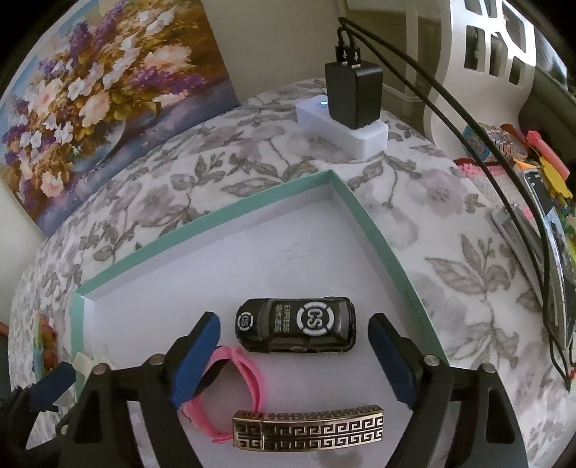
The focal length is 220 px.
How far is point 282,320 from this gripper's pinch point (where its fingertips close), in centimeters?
1.8

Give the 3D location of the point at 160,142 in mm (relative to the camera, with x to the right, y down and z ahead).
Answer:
(-238, -202, 312)

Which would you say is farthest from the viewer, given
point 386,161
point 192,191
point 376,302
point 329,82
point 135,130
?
point 135,130

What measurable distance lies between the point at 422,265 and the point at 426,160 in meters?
0.131

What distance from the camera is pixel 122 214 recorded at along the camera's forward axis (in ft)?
0.777

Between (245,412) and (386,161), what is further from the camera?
(386,161)

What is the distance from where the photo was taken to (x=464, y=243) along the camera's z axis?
14.3 cm

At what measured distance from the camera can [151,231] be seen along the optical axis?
0.206 m

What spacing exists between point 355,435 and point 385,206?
6.57 inches

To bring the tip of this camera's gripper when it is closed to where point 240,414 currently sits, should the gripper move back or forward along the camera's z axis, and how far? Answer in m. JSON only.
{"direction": "back", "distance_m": 0.037}

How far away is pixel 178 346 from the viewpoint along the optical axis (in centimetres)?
7.7

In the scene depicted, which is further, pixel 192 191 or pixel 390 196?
pixel 192 191

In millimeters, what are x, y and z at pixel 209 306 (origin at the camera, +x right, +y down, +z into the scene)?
(-61, 39, 152)

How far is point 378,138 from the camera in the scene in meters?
0.192

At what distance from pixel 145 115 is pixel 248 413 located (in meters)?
0.433

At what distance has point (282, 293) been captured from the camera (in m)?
0.149

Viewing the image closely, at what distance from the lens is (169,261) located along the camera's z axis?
0.175 meters

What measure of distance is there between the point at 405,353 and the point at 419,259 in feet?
0.312

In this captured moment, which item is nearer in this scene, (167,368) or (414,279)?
(167,368)

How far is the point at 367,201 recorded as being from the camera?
0.178 metres

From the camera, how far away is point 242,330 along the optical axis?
4.89 inches

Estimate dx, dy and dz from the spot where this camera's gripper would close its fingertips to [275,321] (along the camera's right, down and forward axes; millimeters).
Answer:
(-10, -1, -16)

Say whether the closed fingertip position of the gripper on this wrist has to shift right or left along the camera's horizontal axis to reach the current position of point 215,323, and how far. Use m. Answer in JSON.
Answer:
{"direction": "left", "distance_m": 0.040}

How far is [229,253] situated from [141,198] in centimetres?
18.3

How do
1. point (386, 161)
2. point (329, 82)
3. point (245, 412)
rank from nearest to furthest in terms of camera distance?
point (245, 412)
point (329, 82)
point (386, 161)

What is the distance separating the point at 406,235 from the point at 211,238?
6.14 inches

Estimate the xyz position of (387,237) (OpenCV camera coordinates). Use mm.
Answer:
(73, -12, 158)
